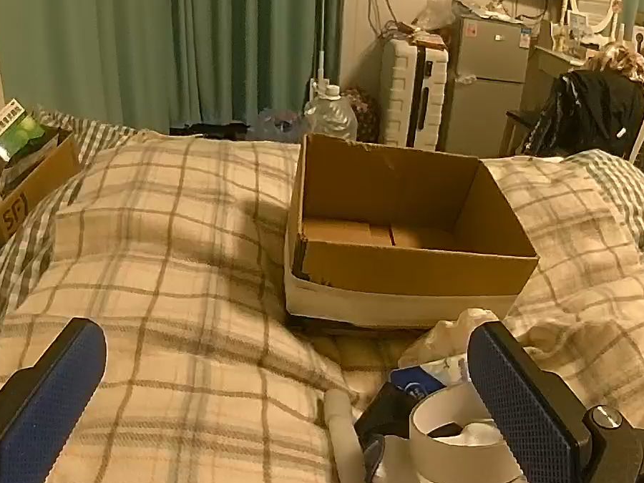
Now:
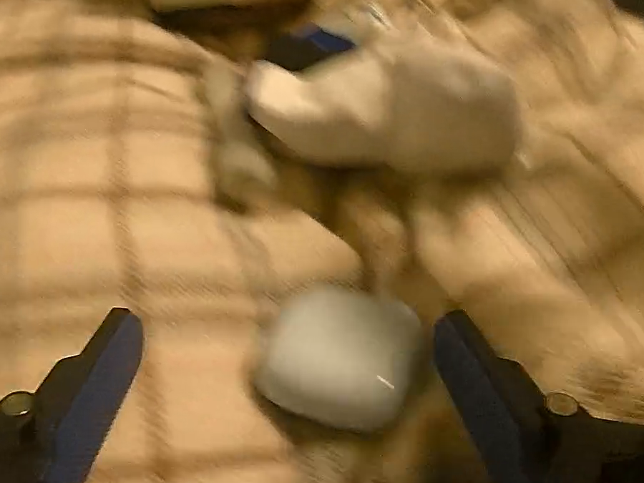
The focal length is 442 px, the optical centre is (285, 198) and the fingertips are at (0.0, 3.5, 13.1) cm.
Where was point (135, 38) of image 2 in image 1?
[271, 345]
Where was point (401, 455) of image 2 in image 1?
out of view
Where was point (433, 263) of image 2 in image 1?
out of view
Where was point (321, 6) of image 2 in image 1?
[428, 346]
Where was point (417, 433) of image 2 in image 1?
out of view
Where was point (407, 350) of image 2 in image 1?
out of view
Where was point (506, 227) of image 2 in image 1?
out of view
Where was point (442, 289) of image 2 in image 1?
out of view
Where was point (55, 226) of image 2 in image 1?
out of view
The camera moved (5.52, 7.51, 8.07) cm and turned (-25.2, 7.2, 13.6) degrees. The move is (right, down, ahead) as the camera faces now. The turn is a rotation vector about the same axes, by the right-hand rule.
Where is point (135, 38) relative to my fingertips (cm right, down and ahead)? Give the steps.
Match in image 1: (271, 345)
Lens distortion: too large to triangulate
Estimated depth ~ 26.5 cm
Right of the camera ~ -9.9 cm
Down from the camera ~ -10.5 cm
Offset = (right, down, depth) - fingertips = (-9.9, -10.5, 26.5) - (0.0, 3.5, 13.1) = (-9.9, -14.0, 13.4) cm
Would closing now pinch that exact spot? no
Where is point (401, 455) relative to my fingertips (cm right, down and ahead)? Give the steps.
Match in image 1: out of view, so can't triangulate
Estimated depth ~ 11.6 cm
Right of the camera ~ 3.6 cm
Down from the camera ~ 7.9 cm
Offset = (right, down, depth) - fingertips = (3.6, 7.9, 11.6) - (0.0, 3.5, 13.1) = (3.6, 4.4, -1.5) cm
Would closing now pinch that exact spot? no
